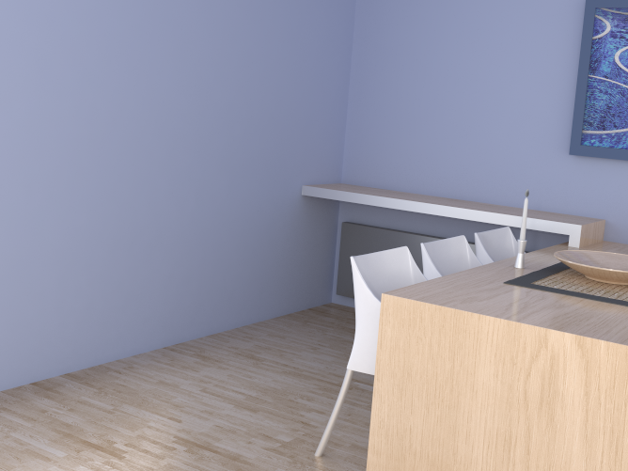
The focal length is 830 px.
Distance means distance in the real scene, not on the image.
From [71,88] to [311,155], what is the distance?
76.5 inches

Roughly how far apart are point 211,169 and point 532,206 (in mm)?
1921

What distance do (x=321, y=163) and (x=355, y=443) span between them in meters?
2.46

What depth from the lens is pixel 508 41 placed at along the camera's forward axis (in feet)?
16.3

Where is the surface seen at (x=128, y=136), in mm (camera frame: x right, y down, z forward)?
(-904, -483, 4104)

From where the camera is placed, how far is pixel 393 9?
540cm

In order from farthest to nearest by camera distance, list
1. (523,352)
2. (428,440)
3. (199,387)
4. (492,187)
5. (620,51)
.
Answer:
(492,187) → (620,51) → (199,387) → (428,440) → (523,352)

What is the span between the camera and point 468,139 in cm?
517

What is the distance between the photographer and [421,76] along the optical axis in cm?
532

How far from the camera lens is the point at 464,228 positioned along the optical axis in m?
5.24

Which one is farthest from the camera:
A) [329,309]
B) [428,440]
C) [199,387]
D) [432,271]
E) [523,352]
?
[329,309]

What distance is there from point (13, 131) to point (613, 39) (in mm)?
3165

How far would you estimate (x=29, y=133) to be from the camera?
3.65m

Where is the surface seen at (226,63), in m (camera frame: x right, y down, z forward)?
(-0.48, -0.95, 4.60)

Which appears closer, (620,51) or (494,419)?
(494,419)

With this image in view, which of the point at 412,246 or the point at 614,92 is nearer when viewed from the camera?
the point at 614,92

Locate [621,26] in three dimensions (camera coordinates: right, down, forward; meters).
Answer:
(1.71, -1.16, 4.51)

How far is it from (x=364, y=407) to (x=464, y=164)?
197cm

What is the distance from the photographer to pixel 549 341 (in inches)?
101

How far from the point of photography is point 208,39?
4.45 m

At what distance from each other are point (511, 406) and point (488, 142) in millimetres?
2724

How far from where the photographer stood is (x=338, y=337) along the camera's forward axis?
4.97 meters

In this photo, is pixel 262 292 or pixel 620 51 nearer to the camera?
pixel 620 51
